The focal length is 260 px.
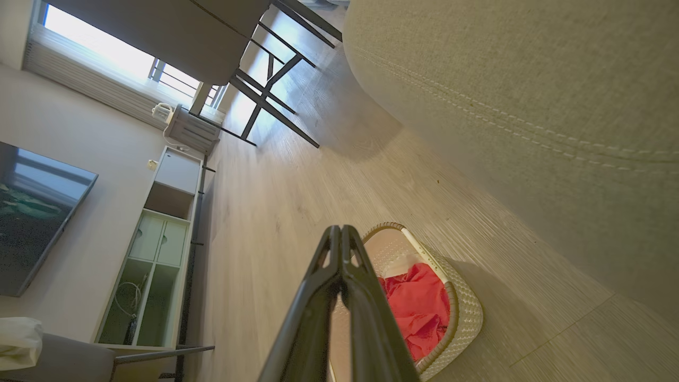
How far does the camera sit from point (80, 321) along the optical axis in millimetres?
1437

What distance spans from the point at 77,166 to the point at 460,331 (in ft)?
10.131

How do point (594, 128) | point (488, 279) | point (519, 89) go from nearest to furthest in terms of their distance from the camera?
point (594, 128), point (519, 89), point (488, 279)

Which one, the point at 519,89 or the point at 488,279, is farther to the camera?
the point at 488,279

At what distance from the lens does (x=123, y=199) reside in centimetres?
222.4

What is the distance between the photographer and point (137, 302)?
63.20 inches

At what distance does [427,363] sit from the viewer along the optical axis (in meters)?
0.317

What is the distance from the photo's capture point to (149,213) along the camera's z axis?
6.117 ft

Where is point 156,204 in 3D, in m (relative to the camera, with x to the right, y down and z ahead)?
(-1.557, 0.146, 2.203)

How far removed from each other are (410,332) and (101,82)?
12.642 ft

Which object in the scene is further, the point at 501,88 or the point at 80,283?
the point at 80,283

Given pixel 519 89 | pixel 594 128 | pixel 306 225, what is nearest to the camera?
pixel 594 128

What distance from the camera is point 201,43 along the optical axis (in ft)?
2.624

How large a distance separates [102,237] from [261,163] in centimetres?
136.7

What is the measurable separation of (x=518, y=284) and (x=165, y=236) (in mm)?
2063

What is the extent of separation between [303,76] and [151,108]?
2.417 meters

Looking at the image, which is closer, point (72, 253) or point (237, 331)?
point (237, 331)

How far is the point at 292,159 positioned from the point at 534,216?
1.201 metres

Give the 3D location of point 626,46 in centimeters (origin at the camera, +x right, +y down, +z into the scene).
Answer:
(15.2, -7.4, 12.9)

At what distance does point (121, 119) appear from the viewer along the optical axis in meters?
2.983

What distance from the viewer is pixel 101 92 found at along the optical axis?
9.241 feet

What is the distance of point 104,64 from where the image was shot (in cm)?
276.5

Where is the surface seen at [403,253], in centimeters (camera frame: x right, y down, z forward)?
(13.1, 13.4, 52.6)
